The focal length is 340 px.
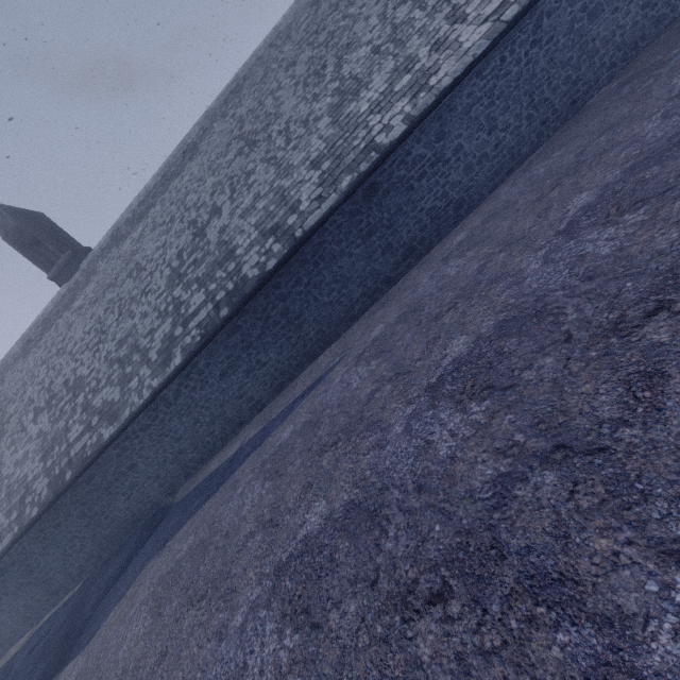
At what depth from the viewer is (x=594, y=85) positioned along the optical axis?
8.91 meters

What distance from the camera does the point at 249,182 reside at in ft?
36.9

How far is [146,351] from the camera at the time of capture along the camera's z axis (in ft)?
37.3

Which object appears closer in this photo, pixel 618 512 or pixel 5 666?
pixel 618 512

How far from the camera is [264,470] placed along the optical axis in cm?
757

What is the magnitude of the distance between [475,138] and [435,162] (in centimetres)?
120

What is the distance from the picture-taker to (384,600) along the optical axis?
3.22m

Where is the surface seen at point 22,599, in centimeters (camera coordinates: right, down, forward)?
(-1214, 994, 1302)

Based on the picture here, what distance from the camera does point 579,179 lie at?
249 inches

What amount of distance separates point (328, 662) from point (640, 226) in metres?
5.97

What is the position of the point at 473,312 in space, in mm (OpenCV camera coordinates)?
(2247, -457, 5730)

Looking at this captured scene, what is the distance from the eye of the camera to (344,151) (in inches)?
377

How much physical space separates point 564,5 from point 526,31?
40.5 inches

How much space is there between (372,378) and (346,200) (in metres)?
5.31

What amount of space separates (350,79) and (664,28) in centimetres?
810

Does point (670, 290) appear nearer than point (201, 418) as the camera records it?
Yes

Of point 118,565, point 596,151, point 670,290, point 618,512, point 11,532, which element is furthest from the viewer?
point 11,532

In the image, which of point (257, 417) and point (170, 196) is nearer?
point (257, 417)

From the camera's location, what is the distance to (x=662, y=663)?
5.89ft

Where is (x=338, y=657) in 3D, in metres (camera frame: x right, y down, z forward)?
(-0.01, 2.94, 3.16)

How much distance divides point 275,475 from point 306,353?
4.44 m

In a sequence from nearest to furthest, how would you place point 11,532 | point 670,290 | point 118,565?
point 670,290 → point 118,565 → point 11,532

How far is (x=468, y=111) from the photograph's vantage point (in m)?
8.90
